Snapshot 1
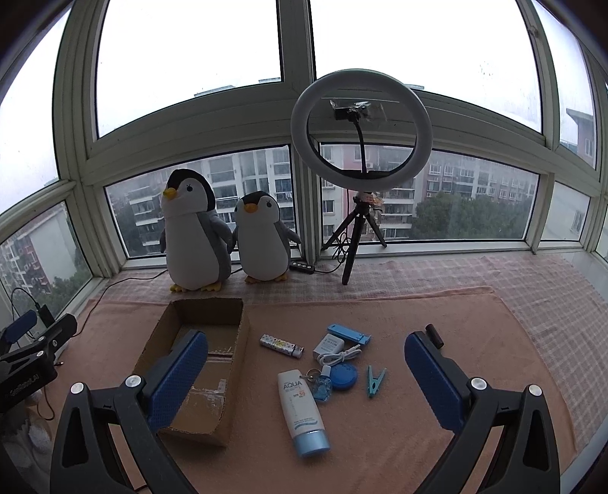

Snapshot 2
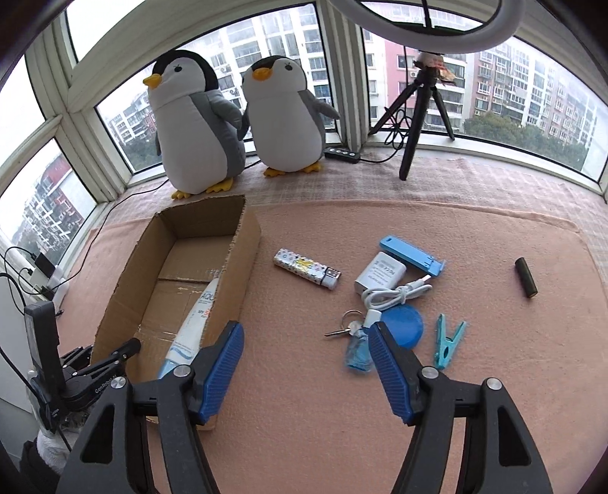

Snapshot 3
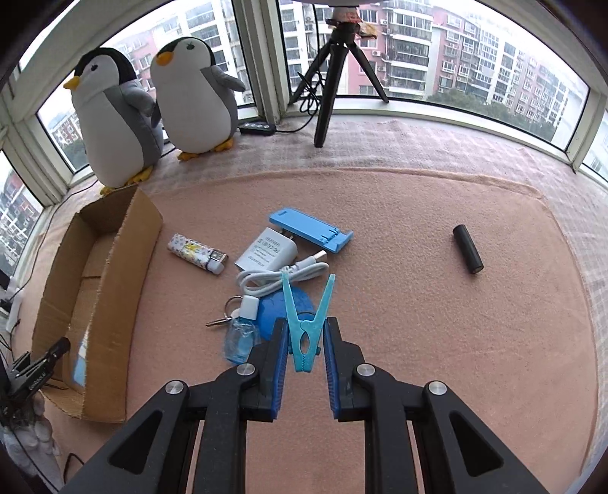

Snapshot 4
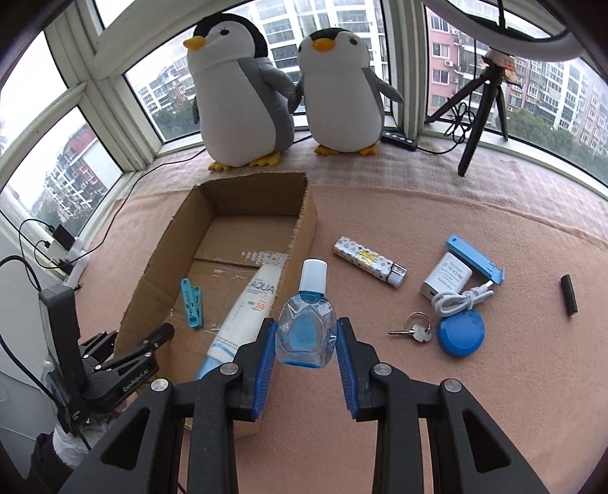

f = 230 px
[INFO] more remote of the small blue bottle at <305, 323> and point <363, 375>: the small blue bottle at <305, 323>
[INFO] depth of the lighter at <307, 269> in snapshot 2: 26 centimetres
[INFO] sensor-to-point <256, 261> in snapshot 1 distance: 54 centimetres
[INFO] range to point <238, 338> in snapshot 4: 18 centimetres
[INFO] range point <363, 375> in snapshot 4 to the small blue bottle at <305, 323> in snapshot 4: 4 centimetres
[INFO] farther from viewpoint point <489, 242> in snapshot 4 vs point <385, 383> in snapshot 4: point <489, 242> in snapshot 4
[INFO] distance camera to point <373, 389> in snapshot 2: 18 centimetres
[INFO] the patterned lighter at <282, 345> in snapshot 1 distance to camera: 38 centimetres
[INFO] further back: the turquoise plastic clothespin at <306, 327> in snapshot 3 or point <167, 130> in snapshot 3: point <167, 130> in snapshot 3
